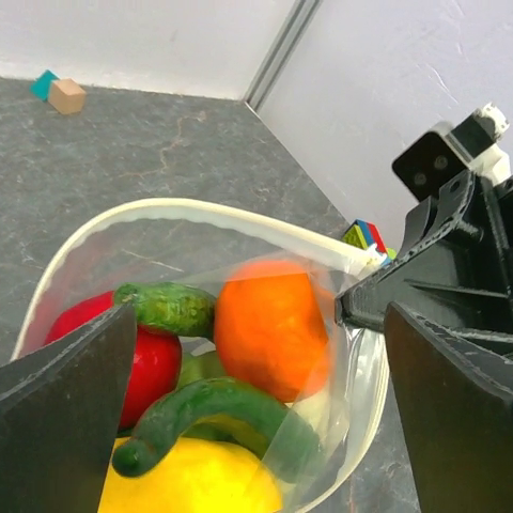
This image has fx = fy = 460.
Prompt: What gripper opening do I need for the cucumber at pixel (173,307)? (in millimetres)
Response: 24

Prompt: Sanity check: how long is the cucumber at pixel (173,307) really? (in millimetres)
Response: 46

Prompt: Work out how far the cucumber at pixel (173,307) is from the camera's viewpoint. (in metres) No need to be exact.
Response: 0.21

